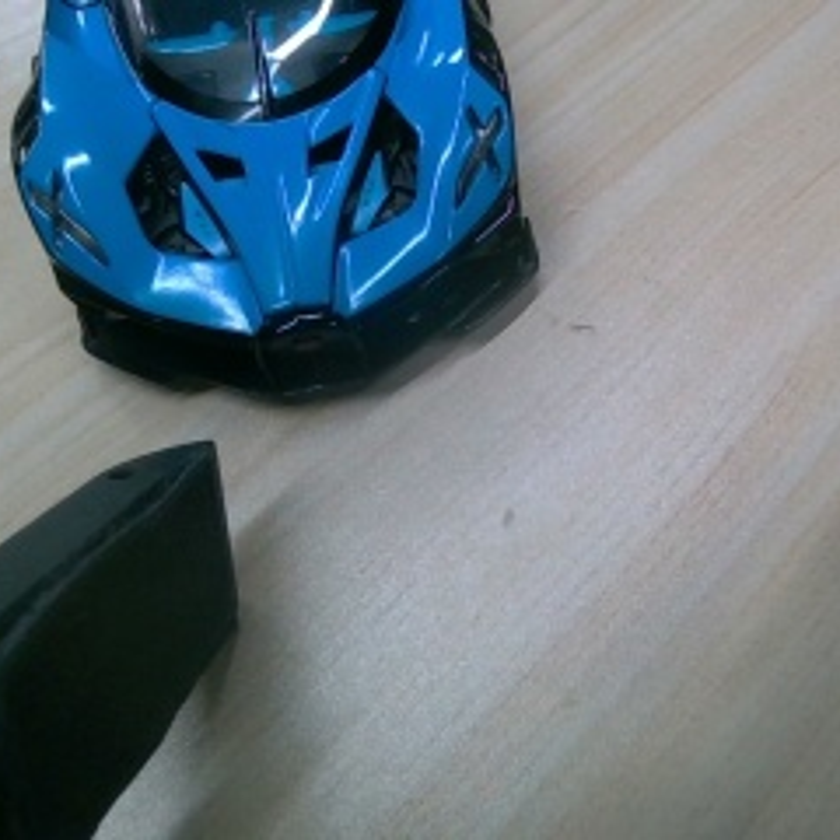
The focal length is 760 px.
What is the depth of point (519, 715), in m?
0.09
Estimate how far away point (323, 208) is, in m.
0.10
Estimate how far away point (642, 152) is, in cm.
13.5
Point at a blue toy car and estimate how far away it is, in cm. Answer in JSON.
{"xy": [267, 141], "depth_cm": 10.5}
